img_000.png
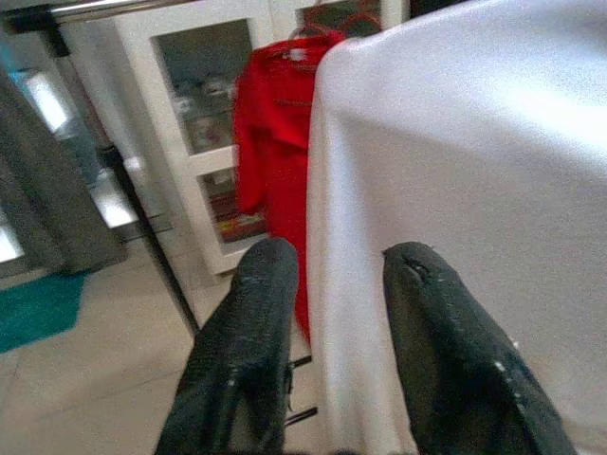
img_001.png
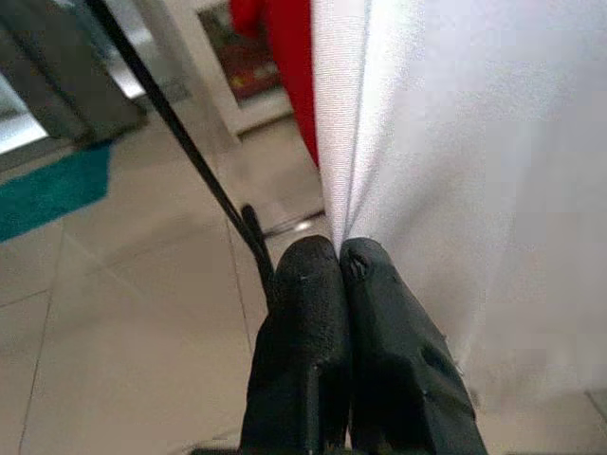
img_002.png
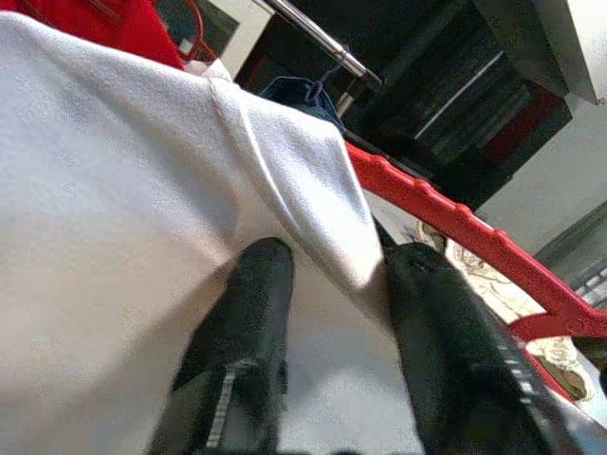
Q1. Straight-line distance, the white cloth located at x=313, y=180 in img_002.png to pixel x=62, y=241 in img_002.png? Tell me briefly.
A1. Close to 5.9 cm.

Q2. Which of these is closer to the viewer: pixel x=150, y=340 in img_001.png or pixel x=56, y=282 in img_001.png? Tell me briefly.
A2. Pixel x=150, y=340 in img_001.png is the nearer one.

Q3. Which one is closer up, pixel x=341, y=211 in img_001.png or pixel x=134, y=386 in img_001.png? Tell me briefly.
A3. Pretty sure it's pixel x=341, y=211 in img_001.png.

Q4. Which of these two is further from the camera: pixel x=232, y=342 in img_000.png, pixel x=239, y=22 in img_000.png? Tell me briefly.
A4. That's pixel x=239, y=22 in img_000.png.

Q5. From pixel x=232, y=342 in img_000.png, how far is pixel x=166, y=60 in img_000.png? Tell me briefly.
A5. Just about 98.5 cm.

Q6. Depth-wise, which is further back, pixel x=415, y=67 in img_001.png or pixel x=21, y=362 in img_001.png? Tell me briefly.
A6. Pixel x=21, y=362 in img_001.png is further.

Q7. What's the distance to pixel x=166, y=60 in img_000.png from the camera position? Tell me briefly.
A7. Roughly 89.8 cm from the viewpoint.

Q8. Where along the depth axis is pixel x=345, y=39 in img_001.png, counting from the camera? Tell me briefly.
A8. I'd say 8.0 cm.

